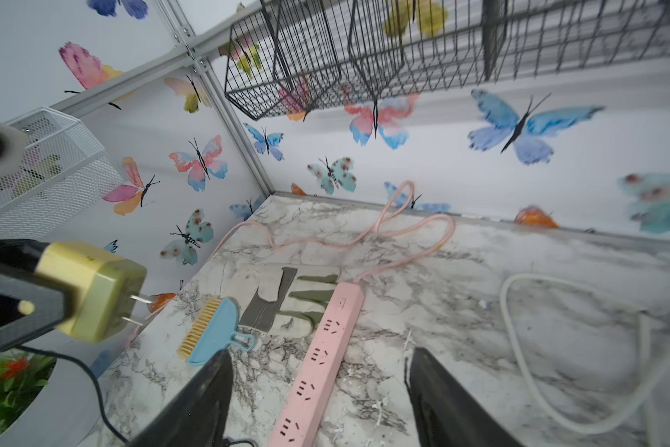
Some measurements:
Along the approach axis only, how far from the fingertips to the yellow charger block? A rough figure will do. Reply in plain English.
4 cm from the fingertips.
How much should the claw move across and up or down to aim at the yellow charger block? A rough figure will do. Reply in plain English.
The move is 11 cm to the left and 0 cm up.
